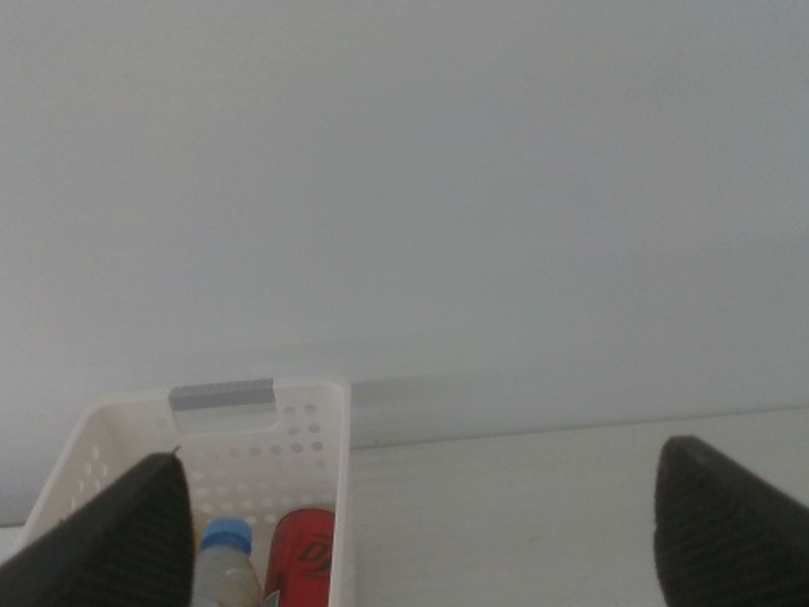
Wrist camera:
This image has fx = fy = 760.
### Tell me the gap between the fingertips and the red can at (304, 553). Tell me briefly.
approx 40.5 centimetres

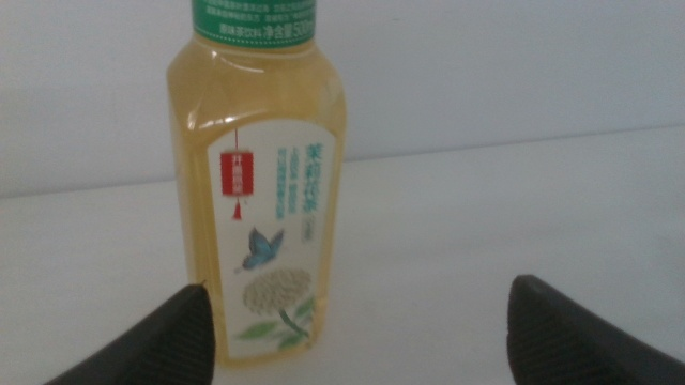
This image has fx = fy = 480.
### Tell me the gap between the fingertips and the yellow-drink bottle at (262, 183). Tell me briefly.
approx 7.8 centimetres

